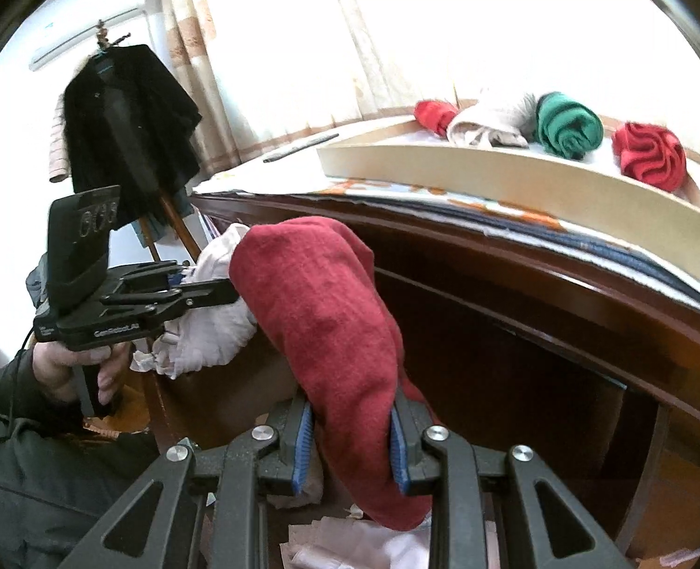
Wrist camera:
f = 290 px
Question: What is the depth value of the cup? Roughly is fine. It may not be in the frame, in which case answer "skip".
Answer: skip

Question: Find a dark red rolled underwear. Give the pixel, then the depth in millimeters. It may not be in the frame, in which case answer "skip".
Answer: x=325, y=309, 96 millimeters

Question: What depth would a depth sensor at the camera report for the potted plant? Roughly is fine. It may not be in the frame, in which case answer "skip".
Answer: skip

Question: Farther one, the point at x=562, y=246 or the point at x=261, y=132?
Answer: The point at x=261, y=132 is more distant.

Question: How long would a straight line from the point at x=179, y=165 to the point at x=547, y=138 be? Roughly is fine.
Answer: That's roughly 1233 millimeters.

